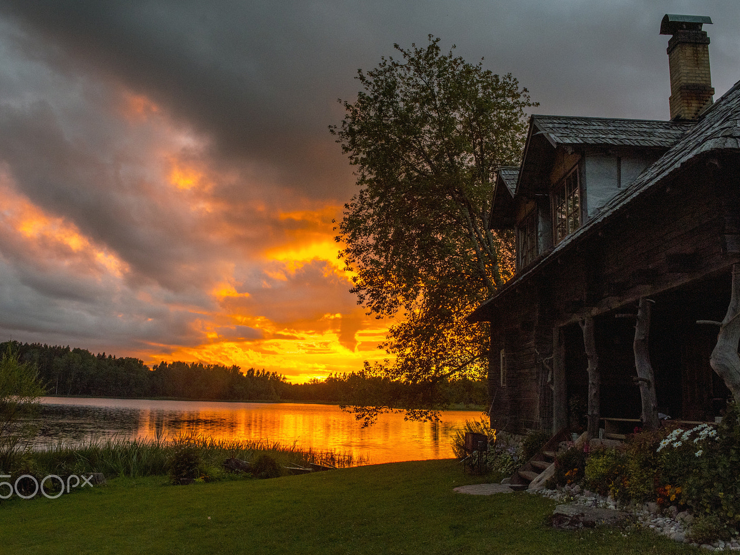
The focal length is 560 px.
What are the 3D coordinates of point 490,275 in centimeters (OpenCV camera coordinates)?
(537, -10, 2478)

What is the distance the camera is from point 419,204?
24652 millimetres

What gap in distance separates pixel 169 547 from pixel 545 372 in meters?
10.3

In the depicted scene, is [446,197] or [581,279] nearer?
[581,279]

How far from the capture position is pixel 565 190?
1542cm

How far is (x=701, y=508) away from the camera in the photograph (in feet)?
22.5

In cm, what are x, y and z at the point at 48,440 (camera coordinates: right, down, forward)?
(-1757, 889, 3102)

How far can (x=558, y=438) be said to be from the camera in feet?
43.9

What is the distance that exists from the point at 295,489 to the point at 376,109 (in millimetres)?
16485

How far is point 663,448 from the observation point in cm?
816

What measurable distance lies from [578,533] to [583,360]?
28.5 ft

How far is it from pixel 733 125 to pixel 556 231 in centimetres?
864

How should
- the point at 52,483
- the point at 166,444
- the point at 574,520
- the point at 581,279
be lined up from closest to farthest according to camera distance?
the point at 574,520
the point at 581,279
the point at 52,483
the point at 166,444

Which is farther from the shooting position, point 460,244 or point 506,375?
point 460,244

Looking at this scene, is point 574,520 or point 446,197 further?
point 446,197

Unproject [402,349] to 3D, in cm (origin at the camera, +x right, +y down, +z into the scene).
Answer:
(145, 323, 2509)

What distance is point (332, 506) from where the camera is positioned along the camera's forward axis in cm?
1249

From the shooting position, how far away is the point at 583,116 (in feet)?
49.4

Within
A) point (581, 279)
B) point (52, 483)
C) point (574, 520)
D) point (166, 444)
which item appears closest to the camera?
point (574, 520)

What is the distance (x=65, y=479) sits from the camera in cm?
1674

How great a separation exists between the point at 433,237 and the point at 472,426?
27.7 ft

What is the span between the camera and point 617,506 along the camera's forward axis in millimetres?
8506

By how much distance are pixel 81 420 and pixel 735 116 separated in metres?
54.7
